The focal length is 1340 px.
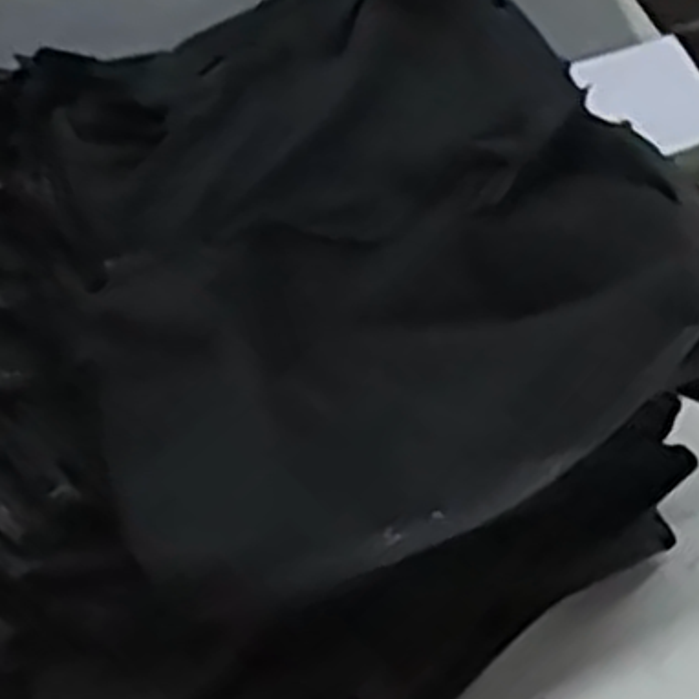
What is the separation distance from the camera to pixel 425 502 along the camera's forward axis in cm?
41.7

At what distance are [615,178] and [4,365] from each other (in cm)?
22.0

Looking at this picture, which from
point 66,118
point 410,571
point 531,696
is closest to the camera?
point 410,571

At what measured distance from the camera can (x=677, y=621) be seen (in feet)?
1.60

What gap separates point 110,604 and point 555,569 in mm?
145

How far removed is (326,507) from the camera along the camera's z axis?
0.41m

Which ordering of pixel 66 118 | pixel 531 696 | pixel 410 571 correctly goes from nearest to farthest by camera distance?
pixel 410 571 < pixel 531 696 < pixel 66 118

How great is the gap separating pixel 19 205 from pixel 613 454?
0.24 meters

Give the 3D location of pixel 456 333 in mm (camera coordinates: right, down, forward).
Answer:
(37, -5, 457)

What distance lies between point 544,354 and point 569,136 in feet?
0.28

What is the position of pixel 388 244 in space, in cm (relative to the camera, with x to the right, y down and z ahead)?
(1.5, -3.8, 49.4)

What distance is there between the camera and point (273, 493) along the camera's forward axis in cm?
41.6

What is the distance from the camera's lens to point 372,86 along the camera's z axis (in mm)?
563

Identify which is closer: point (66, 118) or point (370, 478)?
point (370, 478)

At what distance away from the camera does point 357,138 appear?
54.9 cm

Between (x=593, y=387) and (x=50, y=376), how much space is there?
0.18m

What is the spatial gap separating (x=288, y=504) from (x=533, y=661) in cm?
12.7

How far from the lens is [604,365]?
1.441 ft

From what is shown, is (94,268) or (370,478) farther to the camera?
(94,268)

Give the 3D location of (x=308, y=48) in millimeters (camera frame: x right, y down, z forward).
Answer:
(-17, -129, 583)

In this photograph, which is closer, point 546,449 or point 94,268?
point 546,449

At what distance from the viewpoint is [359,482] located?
0.42 metres

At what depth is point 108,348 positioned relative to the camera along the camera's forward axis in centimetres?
45.0
